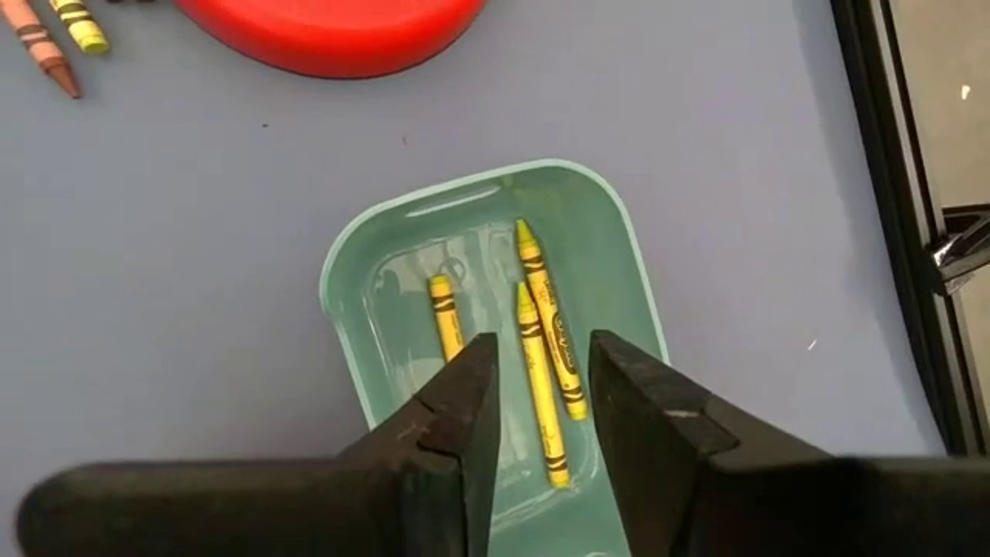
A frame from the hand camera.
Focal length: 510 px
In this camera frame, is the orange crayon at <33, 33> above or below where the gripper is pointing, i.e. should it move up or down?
up

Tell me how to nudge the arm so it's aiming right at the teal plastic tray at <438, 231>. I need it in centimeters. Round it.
left by 3, up by 0

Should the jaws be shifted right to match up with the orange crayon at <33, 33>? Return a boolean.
false

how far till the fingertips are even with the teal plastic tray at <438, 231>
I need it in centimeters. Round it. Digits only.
10

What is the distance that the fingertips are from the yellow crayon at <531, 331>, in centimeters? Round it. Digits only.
10

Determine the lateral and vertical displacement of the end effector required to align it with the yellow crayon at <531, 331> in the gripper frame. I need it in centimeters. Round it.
right by 1, down by 4

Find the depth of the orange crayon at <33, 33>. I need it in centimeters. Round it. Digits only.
17

